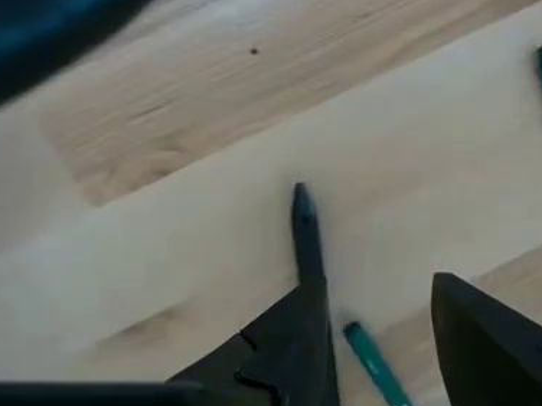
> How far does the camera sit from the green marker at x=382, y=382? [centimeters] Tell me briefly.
Its depth is about 17.9 cm.
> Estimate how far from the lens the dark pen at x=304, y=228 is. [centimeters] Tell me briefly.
Around 16.8 cm.
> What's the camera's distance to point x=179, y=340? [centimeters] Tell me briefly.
Its depth is about 18.2 cm.
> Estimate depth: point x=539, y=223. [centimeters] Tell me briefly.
Roughly 17.2 cm.
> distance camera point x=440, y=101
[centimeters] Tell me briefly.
16.4 cm or so.
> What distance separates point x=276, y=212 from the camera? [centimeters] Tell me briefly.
Roughly 17.2 cm from the viewpoint.
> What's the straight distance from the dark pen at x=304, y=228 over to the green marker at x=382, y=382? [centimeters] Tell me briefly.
Roughly 7.1 cm in a straight line.
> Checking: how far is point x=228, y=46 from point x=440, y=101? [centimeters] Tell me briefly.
roughly 7.7 cm
